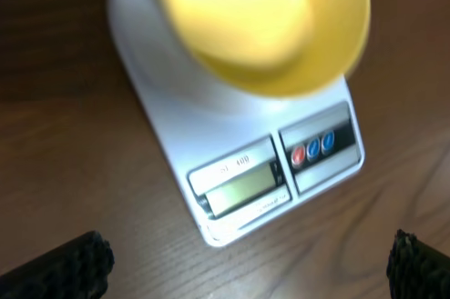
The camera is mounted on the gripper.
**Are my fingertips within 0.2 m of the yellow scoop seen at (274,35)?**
Yes.

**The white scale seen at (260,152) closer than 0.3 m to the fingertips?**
Yes.

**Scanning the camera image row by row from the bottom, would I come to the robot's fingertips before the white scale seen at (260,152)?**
Yes.

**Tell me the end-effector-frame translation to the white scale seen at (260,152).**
Right by 0.006 m; down by 0.025 m; forward by 0.122 m.

